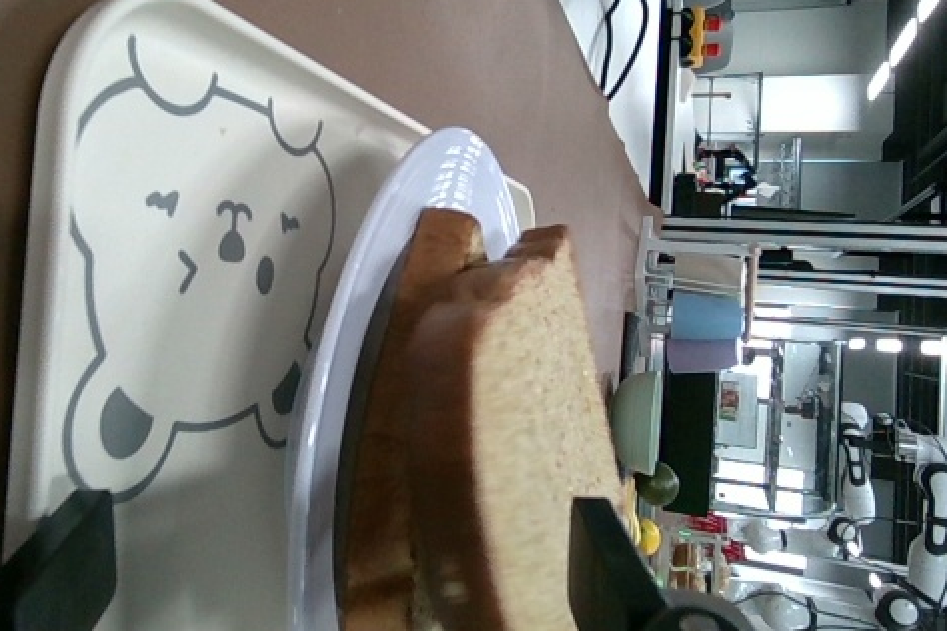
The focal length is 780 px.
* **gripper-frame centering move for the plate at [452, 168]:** right by 1 inch, up by 3 inches
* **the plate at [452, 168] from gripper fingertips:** 5 inches
